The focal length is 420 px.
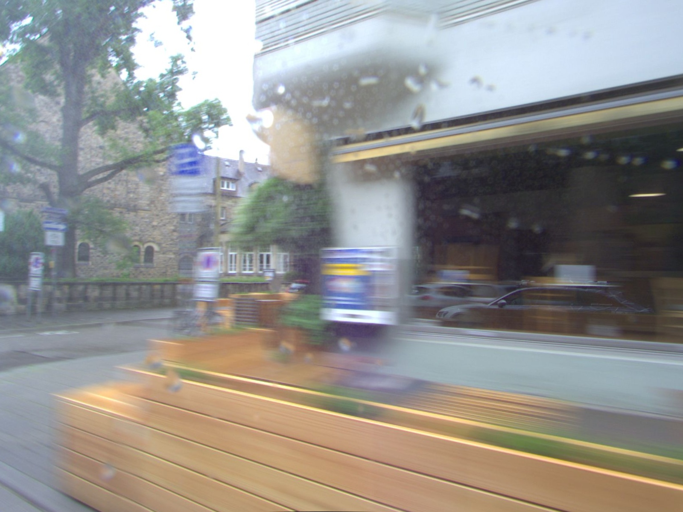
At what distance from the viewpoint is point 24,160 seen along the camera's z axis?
18157mm

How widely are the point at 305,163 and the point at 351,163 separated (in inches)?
27.7

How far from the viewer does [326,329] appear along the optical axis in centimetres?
612

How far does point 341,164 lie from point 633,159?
21.9ft

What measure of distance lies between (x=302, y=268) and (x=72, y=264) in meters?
16.3

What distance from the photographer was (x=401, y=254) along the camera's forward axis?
5985 mm

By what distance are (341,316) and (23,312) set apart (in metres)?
14.1

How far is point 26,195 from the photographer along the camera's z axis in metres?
29.2

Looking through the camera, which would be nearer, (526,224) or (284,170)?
(284,170)

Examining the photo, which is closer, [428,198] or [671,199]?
[671,199]

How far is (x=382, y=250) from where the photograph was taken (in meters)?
5.53

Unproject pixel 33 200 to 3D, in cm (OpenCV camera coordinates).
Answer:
(-2233, -388, 2936)

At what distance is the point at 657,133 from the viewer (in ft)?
16.6

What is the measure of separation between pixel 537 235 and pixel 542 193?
379 centimetres

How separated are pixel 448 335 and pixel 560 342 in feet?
4.19

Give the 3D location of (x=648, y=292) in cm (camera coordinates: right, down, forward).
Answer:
(509, 58, 724)

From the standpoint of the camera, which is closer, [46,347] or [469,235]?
[46,347]

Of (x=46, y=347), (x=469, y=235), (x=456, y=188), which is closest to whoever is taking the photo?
(x=46, y=347)

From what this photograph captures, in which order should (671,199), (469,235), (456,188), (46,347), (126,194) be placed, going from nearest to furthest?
(46,347) → (671,199) → (456,188) → (469,235) → (126,194)

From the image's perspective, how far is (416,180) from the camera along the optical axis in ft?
21.2

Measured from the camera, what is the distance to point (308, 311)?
616 centimetres

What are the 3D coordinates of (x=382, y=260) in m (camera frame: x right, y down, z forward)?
(0.55, 0.06, 5.70)

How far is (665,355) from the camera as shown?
4.51 metres
